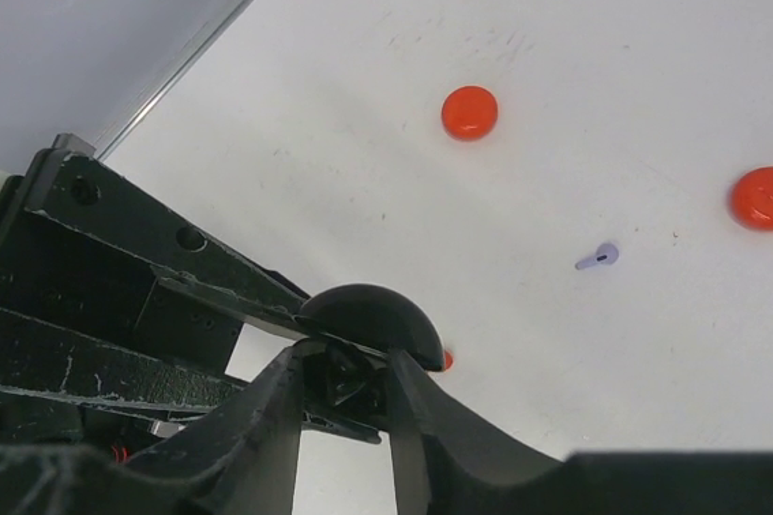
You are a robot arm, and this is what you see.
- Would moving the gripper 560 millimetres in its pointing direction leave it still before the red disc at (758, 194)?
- nope
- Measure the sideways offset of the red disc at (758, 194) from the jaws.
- Probably 12.0 inches to the right.
